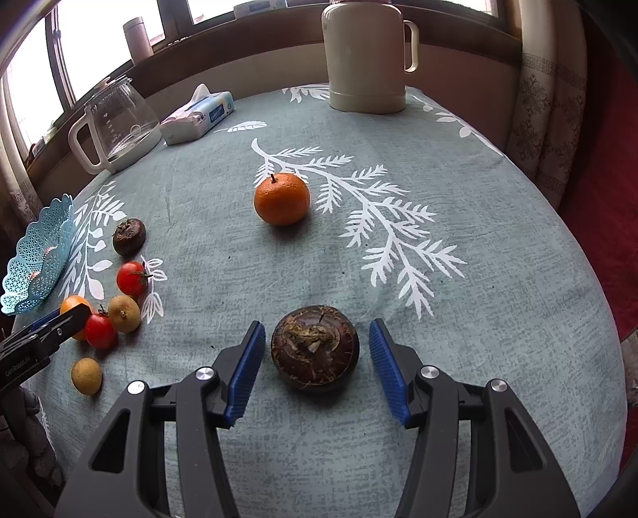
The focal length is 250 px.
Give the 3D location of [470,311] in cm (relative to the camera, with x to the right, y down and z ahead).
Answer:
(8.6, 2.7, 11.6)

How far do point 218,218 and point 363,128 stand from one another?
0.200 m

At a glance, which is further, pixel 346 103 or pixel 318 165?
pixel 346 103

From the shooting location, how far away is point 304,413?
99mm

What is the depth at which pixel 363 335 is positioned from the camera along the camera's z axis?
0.121 metres

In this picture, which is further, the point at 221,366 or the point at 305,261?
the point at 305,261

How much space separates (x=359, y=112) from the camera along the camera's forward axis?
30.1 cm

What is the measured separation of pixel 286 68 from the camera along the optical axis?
45.7 cm

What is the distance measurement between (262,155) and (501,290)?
0.831 feet

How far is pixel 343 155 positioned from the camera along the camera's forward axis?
0.228 m

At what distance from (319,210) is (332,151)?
0.306 feet

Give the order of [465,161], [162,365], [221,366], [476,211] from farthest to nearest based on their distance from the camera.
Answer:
1. [465,161]
2. [476,211]
3. [162,365]
4. [221,366]

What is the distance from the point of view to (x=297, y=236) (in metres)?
0.170

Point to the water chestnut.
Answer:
[315, 349]

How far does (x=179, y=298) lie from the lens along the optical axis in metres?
0.151

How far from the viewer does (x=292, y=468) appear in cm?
8.1

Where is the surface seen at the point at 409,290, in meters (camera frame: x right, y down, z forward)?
(0.053, 0.016, 0.132)

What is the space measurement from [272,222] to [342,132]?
0.167 m
